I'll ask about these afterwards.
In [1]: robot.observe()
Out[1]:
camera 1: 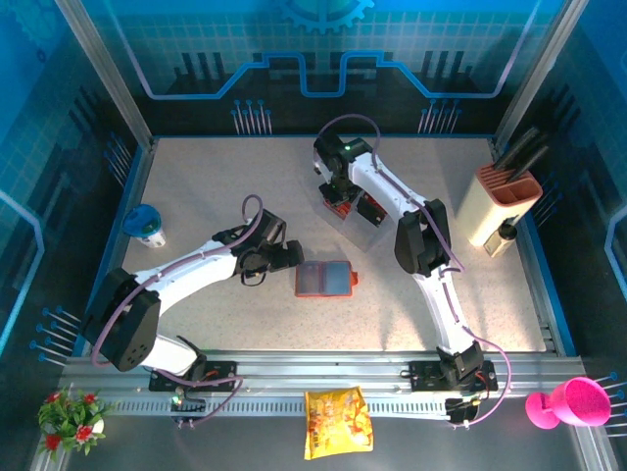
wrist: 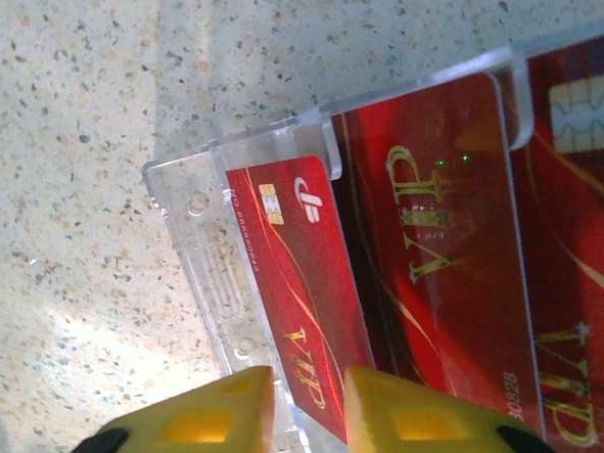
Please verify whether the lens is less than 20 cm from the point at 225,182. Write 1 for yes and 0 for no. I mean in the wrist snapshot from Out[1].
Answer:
1
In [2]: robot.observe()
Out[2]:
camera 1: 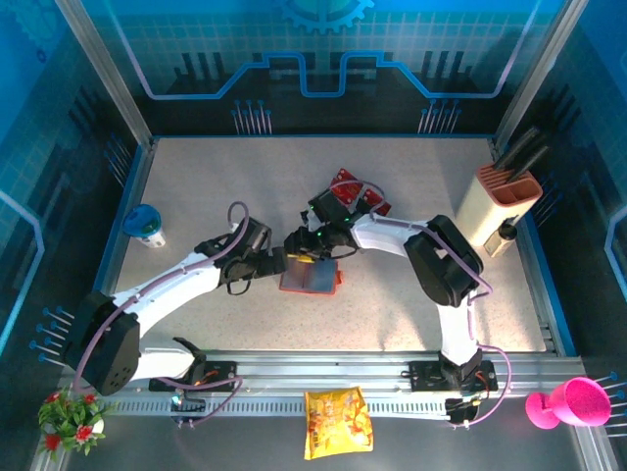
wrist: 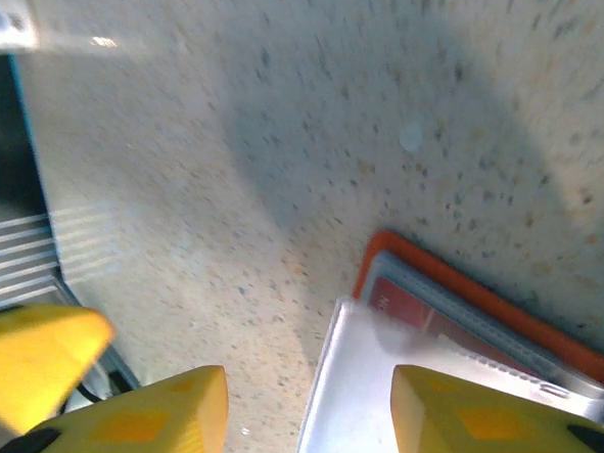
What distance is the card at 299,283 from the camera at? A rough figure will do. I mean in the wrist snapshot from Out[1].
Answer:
The card at 299,283 sits about 11 cm away.
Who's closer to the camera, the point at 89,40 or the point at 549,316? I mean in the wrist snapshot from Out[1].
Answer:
It's the point at 549,316.
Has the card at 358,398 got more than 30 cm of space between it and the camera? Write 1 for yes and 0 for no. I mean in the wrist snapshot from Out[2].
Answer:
0
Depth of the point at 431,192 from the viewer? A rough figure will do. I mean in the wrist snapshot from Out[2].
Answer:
11 cm or so.
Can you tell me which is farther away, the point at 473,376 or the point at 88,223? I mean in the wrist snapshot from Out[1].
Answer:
Probably the point at 88,223.
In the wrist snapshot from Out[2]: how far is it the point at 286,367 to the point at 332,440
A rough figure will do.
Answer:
5 cm
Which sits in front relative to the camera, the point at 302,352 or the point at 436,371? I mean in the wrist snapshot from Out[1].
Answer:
The point at 436,371.
